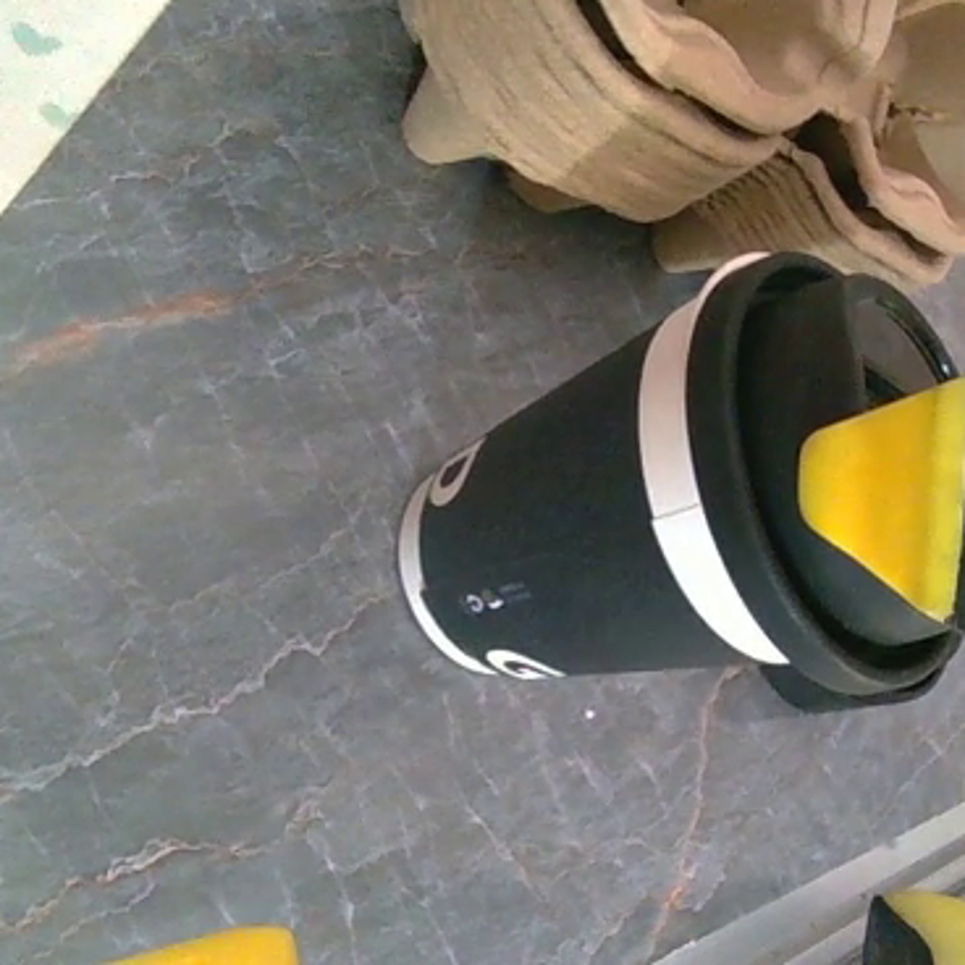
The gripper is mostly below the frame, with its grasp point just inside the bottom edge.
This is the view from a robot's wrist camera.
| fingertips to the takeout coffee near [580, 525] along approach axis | 12.3 cm |
